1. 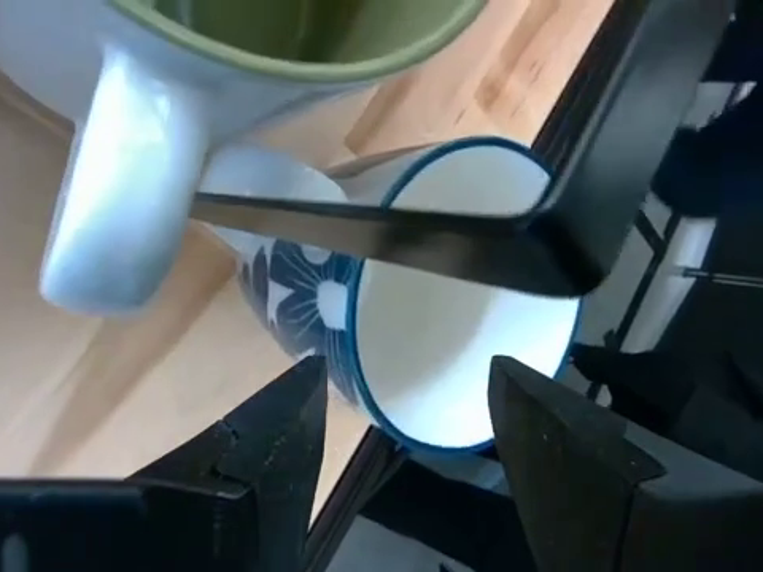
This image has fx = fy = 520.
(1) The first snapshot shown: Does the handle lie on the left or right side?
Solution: left
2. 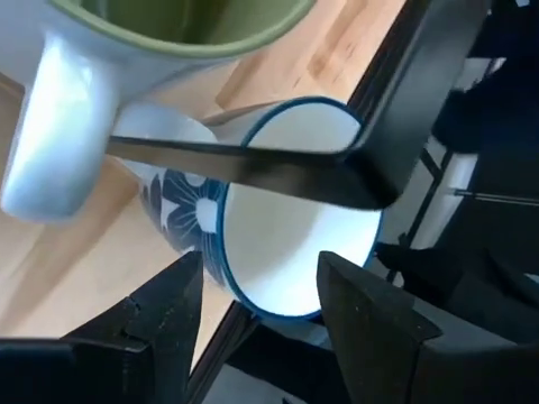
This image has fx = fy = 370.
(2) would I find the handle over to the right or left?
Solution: left
